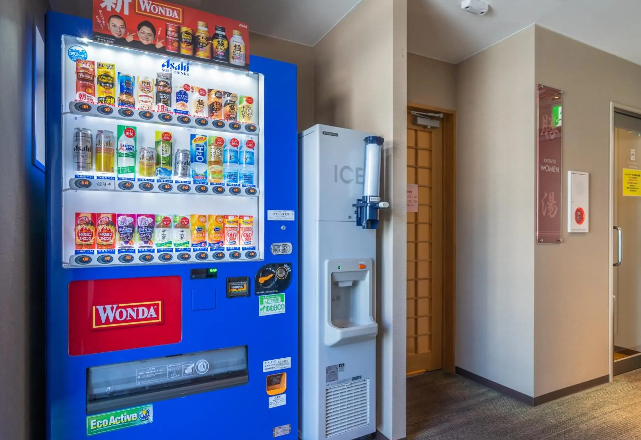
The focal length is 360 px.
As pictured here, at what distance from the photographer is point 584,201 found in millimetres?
3098

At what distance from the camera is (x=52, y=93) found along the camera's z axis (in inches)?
59.8

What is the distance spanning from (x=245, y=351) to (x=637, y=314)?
401 centimetres

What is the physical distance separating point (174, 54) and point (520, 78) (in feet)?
8.49

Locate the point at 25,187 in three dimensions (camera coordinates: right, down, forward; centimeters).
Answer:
(-126, -14, 151)

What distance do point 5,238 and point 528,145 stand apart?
10.5 feet

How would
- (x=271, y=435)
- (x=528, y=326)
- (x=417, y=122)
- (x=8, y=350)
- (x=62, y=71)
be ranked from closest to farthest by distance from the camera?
(x=8, y=350), (x=62, y=71), (x=271, y=435), (x=528, y=326), (x=417, y=122)

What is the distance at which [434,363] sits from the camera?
11.4ft

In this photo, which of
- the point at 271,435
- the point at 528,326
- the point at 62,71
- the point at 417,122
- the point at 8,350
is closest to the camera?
the point at 8,350

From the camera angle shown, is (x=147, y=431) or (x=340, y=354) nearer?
(x=147, y=431)

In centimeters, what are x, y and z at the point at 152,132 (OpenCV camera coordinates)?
(-82, -43, 175)

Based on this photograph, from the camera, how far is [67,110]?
61.0 inches

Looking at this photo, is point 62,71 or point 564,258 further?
point 564,258

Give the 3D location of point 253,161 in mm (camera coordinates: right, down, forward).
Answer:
(-364, -313, 1944)

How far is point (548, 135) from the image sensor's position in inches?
113

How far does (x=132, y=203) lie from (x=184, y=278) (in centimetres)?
43

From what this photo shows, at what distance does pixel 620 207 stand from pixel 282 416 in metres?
3.70

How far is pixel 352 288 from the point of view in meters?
2.22

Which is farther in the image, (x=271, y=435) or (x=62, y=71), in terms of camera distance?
(x=271, y=435)

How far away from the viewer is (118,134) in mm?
1651

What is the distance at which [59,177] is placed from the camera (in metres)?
1.52

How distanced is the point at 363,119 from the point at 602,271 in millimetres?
2574

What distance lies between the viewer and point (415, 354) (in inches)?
133
